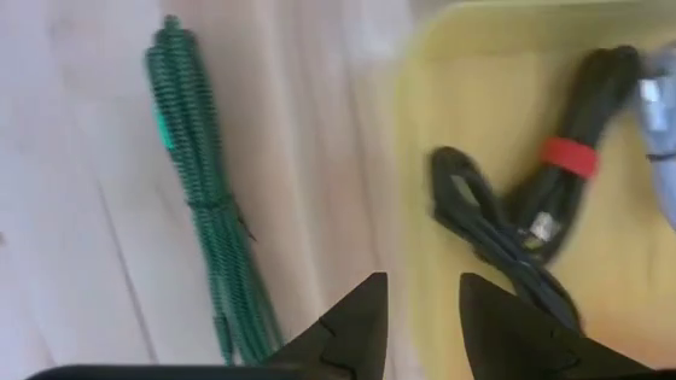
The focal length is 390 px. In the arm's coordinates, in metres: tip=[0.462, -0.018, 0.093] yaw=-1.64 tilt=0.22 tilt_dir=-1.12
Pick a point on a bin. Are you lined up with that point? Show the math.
Bin: at (628, 315)
Going straight down, the gripper lands at: (369, 207)
Offset right in the picture ≈ 0.170 m
Offset up in the picture ≈ -0.078 m
Picture right, in the arm's axes = (cos(yaw), sin(yaw)) = (cos(-1.64), sin(-1.64)) = (-0.069, -0.998)
Picture up, in the arm's axes = (-sin(yaw), cos(yaw)) = (0.998, -0.069)
Move = offset right × picture right + offset up × picture up = 0.170 × (-0.069, -0.998) + (-0.078) × (0.998, -0.069) = (-0.090, -0.164) m
Target = tip + move = (0.462, -0.018) + (-0.090, -0.164) = (0.372, -0.182) m
Distance to move = √((-0.090)² + (-0.164)²) = 0.187 m
Lined up (within 0.02 m)? 0.187 ≥ 0.02, so no
